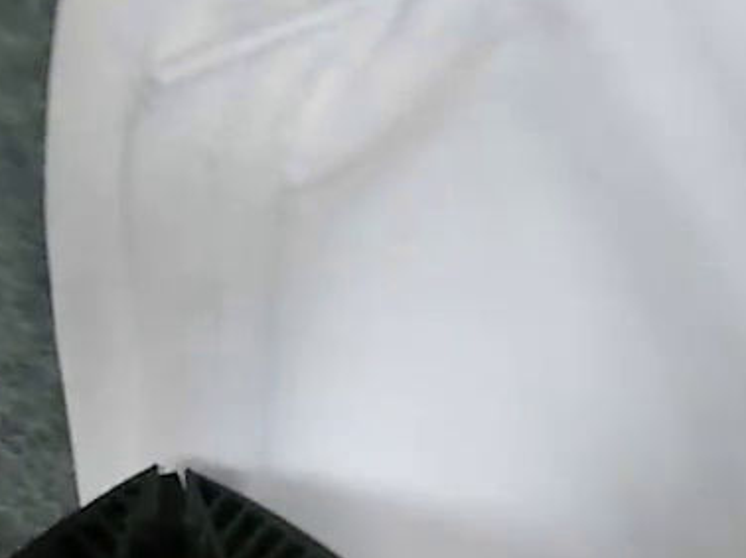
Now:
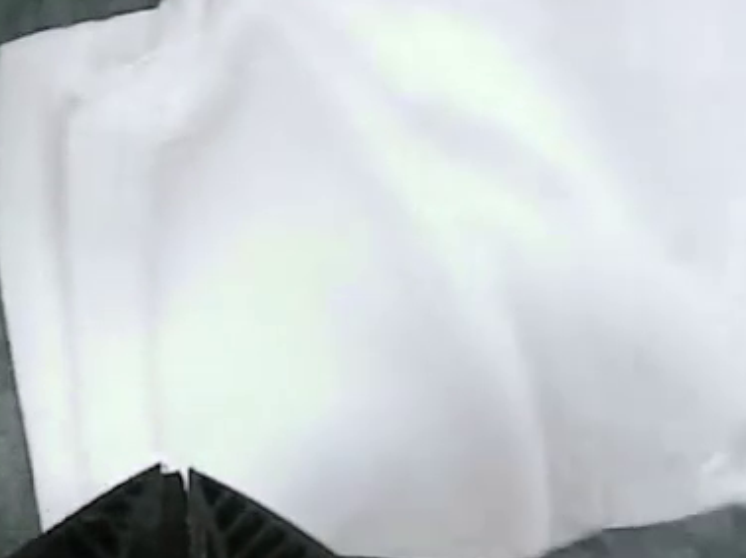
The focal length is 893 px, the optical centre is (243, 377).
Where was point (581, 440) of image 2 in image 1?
out of view
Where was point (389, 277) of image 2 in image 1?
[665, 404]
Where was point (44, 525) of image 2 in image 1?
out of view
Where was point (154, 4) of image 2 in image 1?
out of view
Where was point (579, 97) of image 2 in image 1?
out of view
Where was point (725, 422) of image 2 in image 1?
out of view
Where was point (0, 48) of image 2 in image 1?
out of view
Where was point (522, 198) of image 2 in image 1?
out of view
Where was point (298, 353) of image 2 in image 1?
[487, 483]
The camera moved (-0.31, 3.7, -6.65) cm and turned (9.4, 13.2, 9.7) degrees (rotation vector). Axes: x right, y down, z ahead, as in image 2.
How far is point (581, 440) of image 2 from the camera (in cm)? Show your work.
Match in image 1: out of view, so can't triangulate
Depth ≈ 20.7 cm
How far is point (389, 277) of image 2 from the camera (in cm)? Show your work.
Match in image 1: (665, 404)
Lens distortion: small
Without the rotation = (665, 404) rotated by (-9.4, -13.2, -9.7) degrees = (449, 494)
Parallax in y = 494 - 277 = 217 px
Pixels from centre = 494 - 377 = 117 px
Depth = (focal length × move down - pixels from centre × move ahead) / parallax = (893 × 3.7 - 117 × (-6.65)) / 217 = (3304.1 - (-778.05)) / 217 = 4082.15 / 217 = 18.8 cm
